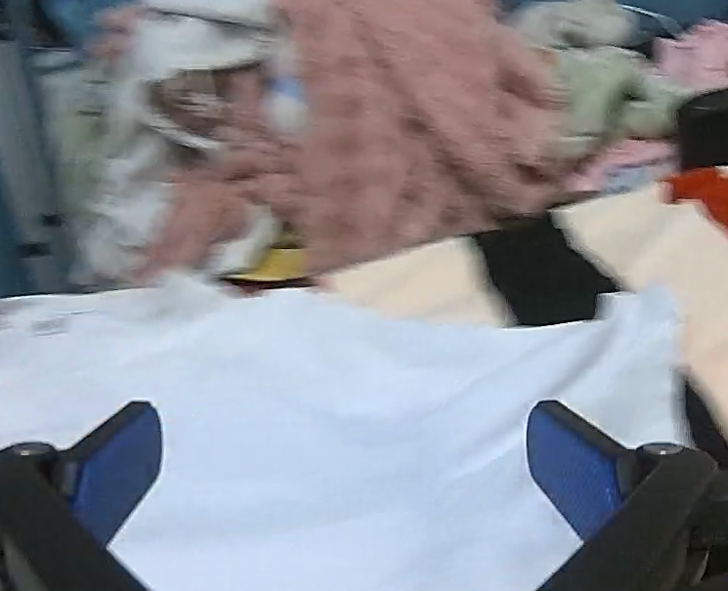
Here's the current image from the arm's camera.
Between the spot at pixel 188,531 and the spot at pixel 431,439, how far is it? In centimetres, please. 13.8 cm
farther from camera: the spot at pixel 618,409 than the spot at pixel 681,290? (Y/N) N
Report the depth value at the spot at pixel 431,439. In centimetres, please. 39.0 cm
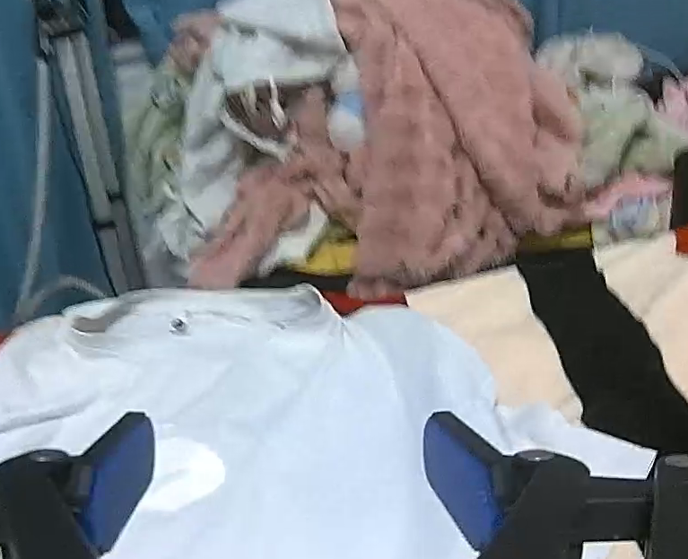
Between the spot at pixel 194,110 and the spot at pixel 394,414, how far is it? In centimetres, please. 86.8 cm
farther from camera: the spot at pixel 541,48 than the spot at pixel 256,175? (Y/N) Y
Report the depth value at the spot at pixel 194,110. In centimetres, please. 118.4 cm
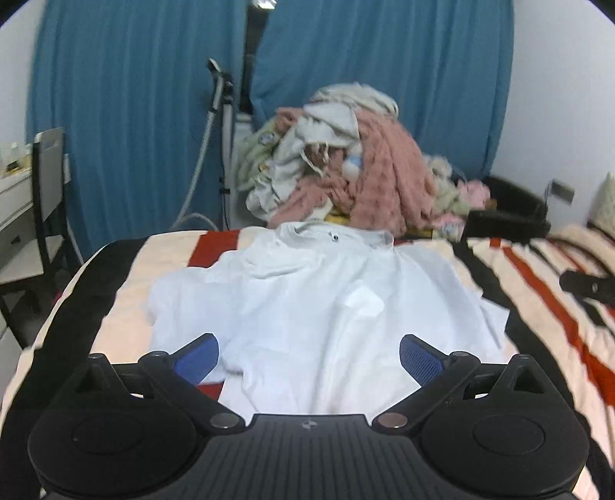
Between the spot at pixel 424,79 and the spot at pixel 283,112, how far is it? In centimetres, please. 95.8 cm
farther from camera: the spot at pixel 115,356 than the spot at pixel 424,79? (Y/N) N
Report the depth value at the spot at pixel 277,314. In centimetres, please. 42.1 cm
